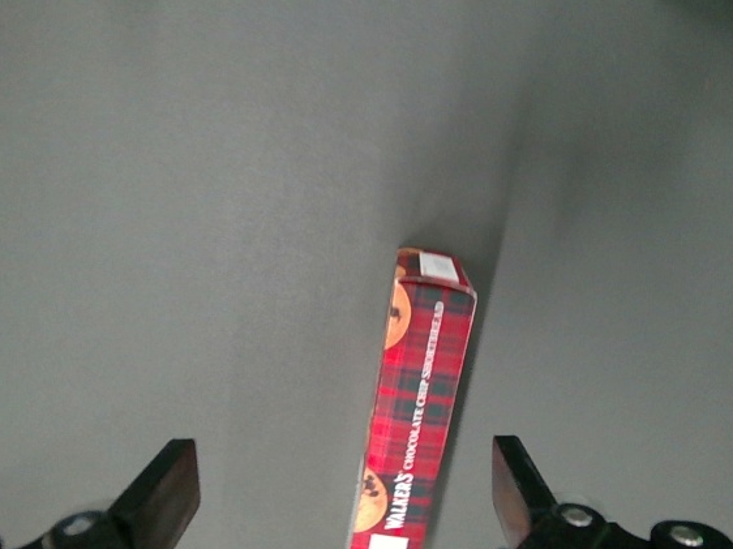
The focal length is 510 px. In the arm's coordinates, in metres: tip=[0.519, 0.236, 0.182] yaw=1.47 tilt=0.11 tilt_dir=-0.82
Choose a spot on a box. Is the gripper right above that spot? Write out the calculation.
Box: at (433, 296)
Spot straight below the gripper: (376, 293)
Error right in the picture ≈ 0.033 m
Error up in the picture ≈ 0.022 m
Picture right, in the arm's axes = (cos(yaw), sin(yaw)) = (cos(1.47), sin(1.47)) = (0.101, 0.995)
Picture up, in the arm's axes = (-sin(yaw), cos(yaw)) = (-0.995, 0.101)
Move = error right × picture right + error up × picture up = 0.033 × (0.101, 0.995) + 0.022 × (-0.995, 0.101) = (-0.019, 0.035) m
Goal = tip + move = (0.519, 0.236) + (-0.019, 0.035) = (0.500, 0.271) m
Length of the move = √((-0.019)² + 0.035²) = 0.040 m
Lined up (within 0.02 m)? 0.040 ≥ 0.02, so no
